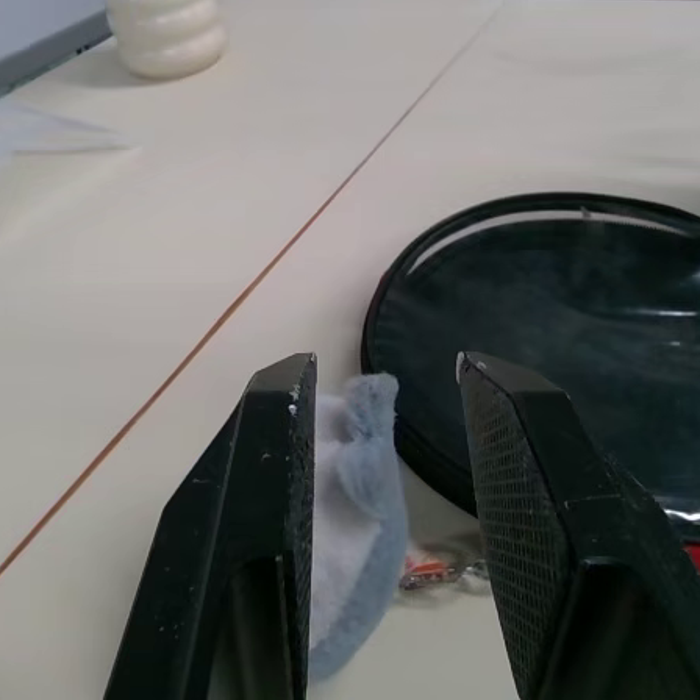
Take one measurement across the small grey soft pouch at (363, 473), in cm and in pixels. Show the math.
Real size: about 8.3 cm
Opposite edges: (358, 649), (367, 375)
Apparent size = sqrt((367 - 358)^2 + (649 - 375)^2) = 274 px
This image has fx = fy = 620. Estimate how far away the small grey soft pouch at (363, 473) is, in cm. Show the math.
Distance = focal length * real size / apparent size = 620 * 8.3 / 274 = 18.8 cm
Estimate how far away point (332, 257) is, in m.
0.32
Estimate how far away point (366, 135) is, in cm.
42.2
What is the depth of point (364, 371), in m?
0.25
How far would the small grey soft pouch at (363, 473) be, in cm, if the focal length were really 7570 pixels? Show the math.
Distance = focal length * real size / apparent size = 7570 * 8.3 / 274 = 229.3 cm
